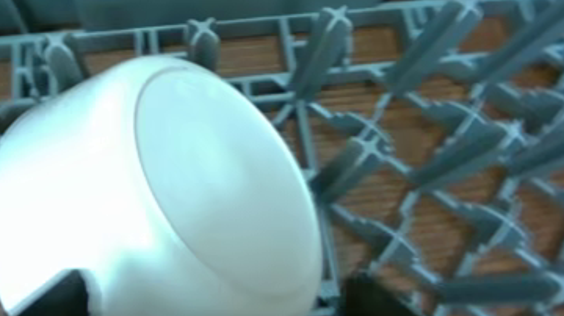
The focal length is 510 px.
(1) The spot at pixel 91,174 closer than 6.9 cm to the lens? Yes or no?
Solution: No
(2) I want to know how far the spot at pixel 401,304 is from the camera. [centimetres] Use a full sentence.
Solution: From where the picture was taken, the spot at pixel 401,304 is about 8.2 cm away.
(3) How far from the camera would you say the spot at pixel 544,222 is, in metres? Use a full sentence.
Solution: In this image, the depth of the spot at pixel 544,222 is roughly 0.276 m.
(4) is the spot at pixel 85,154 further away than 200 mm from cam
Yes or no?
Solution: No
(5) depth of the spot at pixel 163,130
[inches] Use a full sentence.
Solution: The spot at pixel 163,130 is at a depth of 5.4 in.
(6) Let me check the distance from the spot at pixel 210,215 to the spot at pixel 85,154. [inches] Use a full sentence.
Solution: The straight-line distance between the spot at pixel 210,215 and the spot at pixel 85,154 is 1.4 in.
